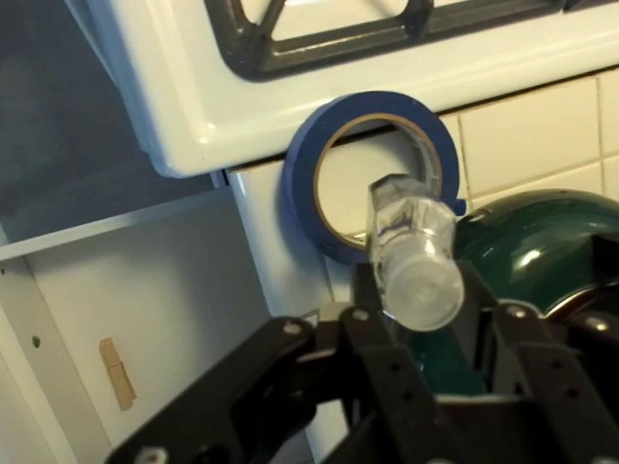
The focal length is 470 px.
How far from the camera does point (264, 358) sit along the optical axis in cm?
10.8

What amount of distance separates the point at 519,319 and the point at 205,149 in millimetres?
204

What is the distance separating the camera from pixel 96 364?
0.474m

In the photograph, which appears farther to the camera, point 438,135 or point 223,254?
point 223,254

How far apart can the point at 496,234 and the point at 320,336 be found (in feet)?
0.611

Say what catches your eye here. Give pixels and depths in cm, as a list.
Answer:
- blue tape roll (305,167): 27.0 cm
- round whitish cap (422,292): 15.0 cm

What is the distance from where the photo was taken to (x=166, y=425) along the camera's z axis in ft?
0.291

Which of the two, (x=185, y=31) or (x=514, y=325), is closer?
(x=514, y=325)

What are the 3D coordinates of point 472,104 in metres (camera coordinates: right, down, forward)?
(0.111, -0.087, 0.318)

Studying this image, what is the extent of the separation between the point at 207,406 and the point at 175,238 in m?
0.386

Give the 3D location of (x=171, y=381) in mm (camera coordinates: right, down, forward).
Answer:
(-143, 156, 497)

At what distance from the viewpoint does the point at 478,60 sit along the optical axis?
0.996 ft

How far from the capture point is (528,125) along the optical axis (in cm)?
32.2

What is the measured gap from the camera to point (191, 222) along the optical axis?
461 mm

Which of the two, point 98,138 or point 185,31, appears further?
point 98,138

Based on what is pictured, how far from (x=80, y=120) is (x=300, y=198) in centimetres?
99.9

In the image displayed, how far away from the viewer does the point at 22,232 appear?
1.129 metres

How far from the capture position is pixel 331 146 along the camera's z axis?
293mm
